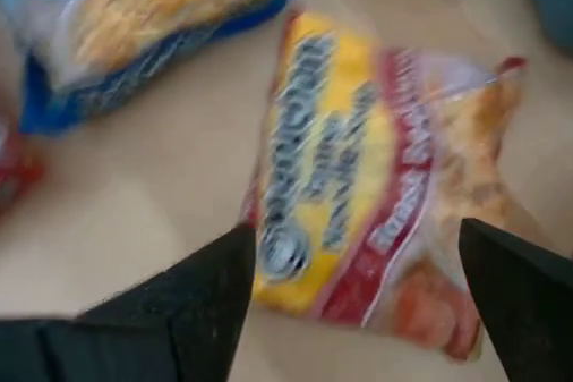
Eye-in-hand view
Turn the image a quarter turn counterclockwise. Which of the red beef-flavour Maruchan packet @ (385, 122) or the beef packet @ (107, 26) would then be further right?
the red beef-flavour Maruchan packet
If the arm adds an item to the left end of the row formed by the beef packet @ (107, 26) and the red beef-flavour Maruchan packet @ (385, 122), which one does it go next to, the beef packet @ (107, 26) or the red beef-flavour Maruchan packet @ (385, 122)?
the beef packet
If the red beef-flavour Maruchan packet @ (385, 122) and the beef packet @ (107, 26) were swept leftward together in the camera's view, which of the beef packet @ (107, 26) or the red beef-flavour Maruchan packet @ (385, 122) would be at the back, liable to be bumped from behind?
the red beef-flavour Maruchan packet
